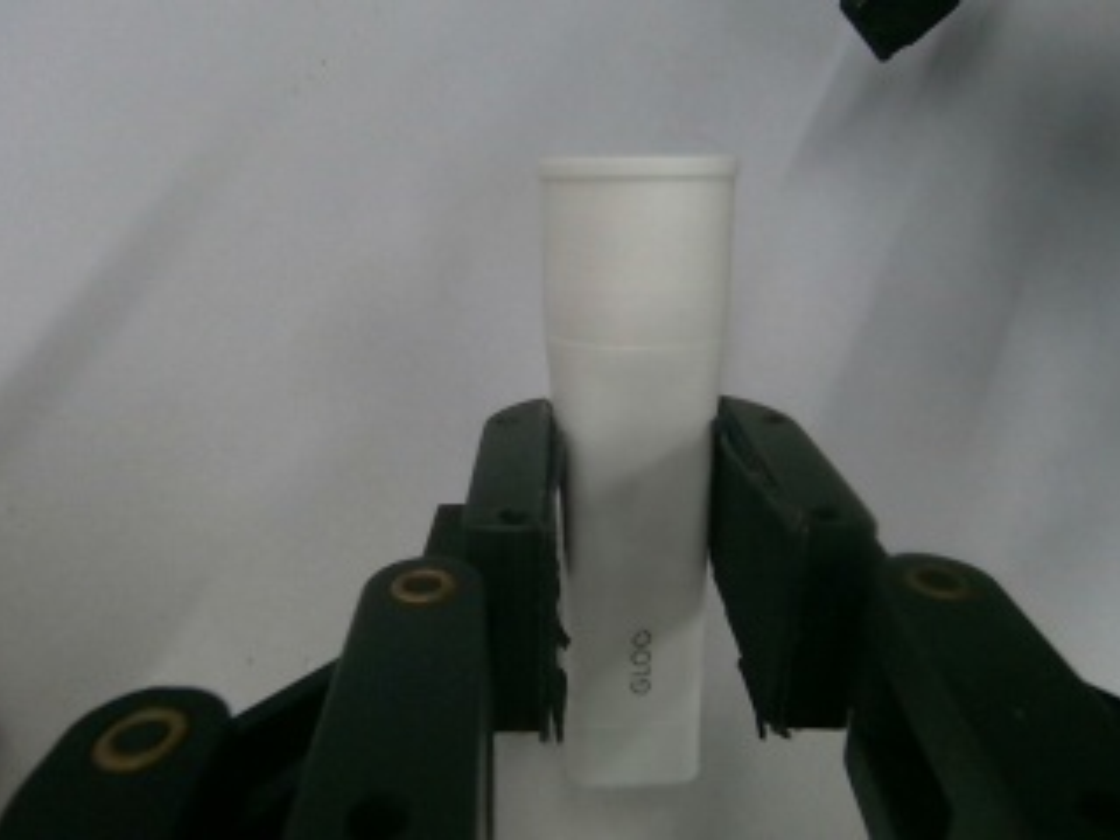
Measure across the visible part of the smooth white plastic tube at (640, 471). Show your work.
Real size ≈ 7.6 cm
Opposite edges: (640, 159), (640, 782)
Size in pixels = 782 − 159 = 623 px
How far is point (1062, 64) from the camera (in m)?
0.18
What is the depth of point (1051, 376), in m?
0.16
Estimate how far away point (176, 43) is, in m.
0.17
